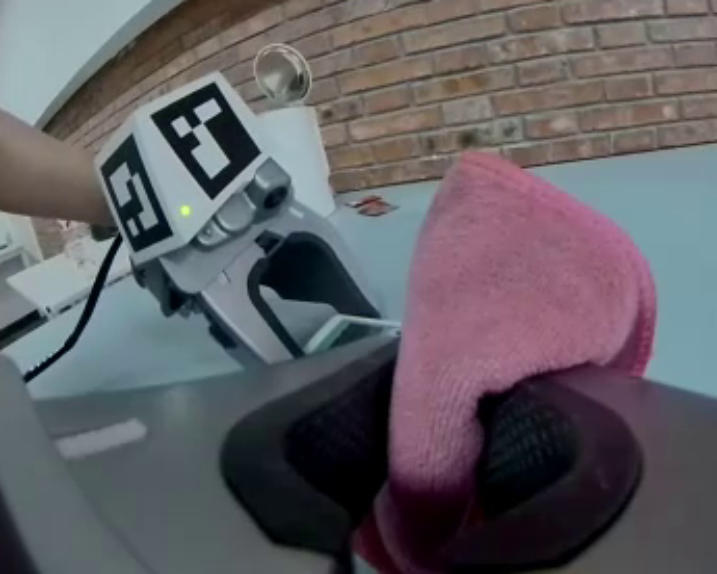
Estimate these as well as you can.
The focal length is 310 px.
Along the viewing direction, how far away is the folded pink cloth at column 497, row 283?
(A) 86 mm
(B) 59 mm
(A) 86 mm
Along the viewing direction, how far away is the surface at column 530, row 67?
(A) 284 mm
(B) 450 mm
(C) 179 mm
(B) 450 mm
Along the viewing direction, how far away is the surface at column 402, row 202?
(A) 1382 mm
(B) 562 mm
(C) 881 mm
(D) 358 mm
(B) 562 mm
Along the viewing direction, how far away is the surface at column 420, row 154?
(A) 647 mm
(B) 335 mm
(A) 647 mm
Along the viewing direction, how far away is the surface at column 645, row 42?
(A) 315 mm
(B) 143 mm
(A) 315 mm
